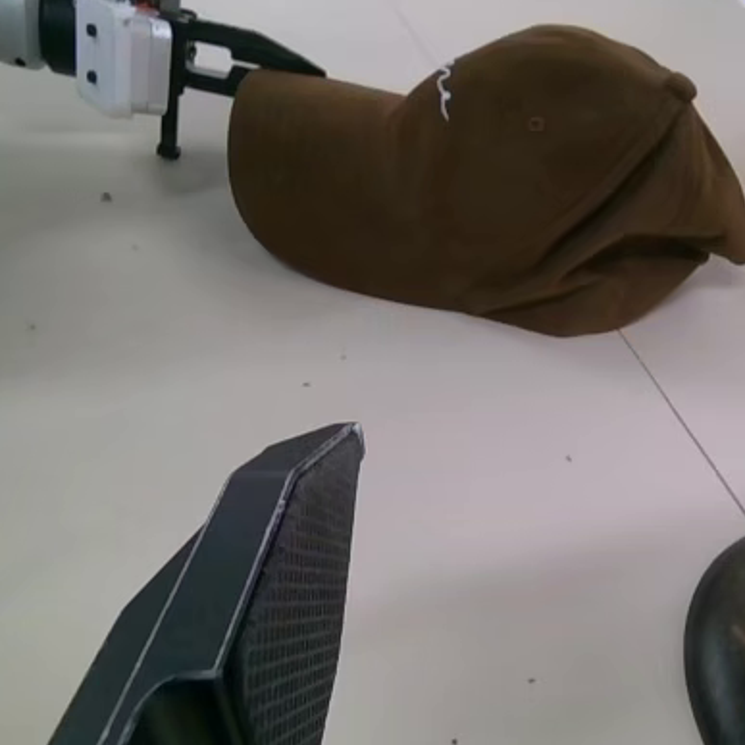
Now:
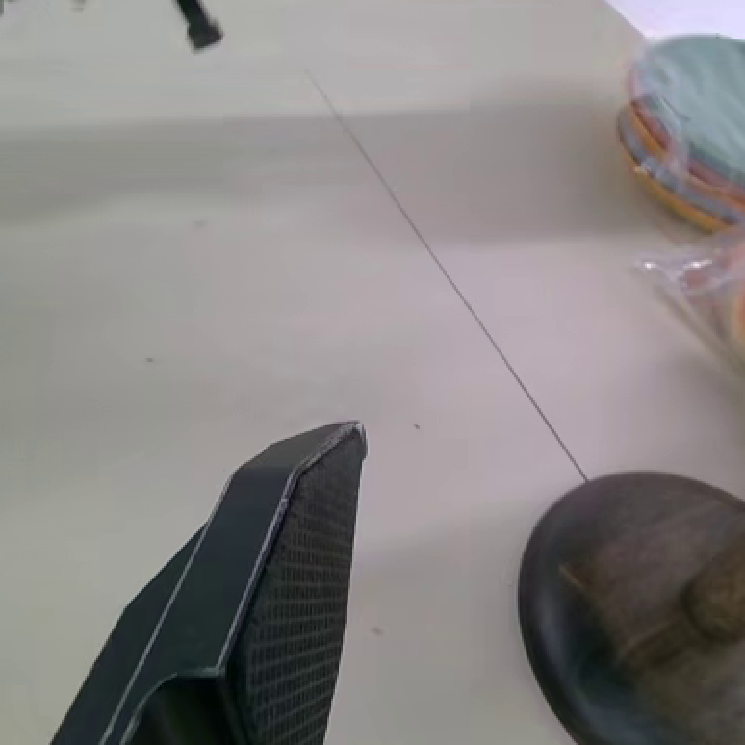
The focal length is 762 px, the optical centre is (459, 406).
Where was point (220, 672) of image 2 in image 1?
on the gripper
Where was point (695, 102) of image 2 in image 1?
out of view
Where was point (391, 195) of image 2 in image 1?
hidden
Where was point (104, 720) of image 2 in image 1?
on the gripper
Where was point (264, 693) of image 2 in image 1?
on the gripper
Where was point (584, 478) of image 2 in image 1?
out of view
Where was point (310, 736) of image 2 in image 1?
on the gripper
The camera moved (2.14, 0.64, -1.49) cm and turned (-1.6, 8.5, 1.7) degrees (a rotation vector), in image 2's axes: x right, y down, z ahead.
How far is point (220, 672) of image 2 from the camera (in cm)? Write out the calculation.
In image 1: it moves with the camera, so can't triangulate
Depth ≈ 5.7 cm
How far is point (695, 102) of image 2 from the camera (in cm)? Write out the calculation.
In image 1: out of view, so can't triangulate
Depth ≈ 55.5 cm
